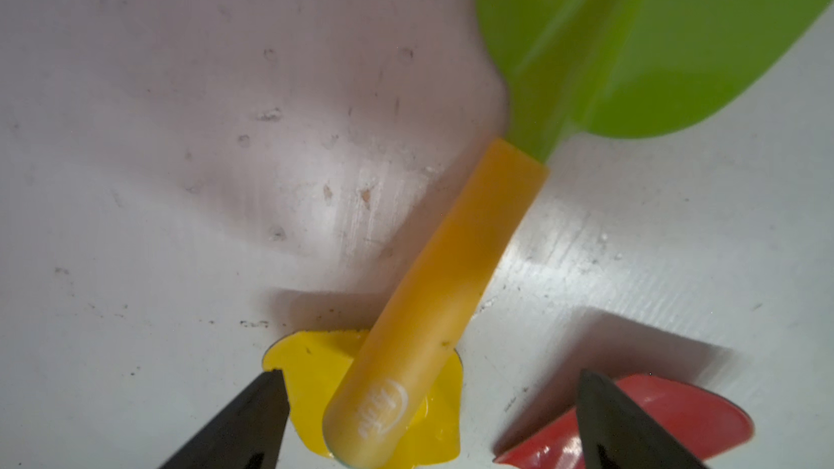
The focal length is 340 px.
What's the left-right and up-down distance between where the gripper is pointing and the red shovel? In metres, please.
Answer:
0.104 m to the right, then 0.037 m down
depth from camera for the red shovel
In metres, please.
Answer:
0.124 m
